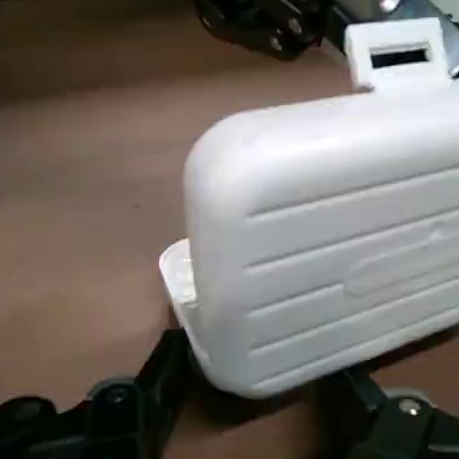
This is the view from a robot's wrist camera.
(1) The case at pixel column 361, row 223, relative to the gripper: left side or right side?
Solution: Right, judging by the image.
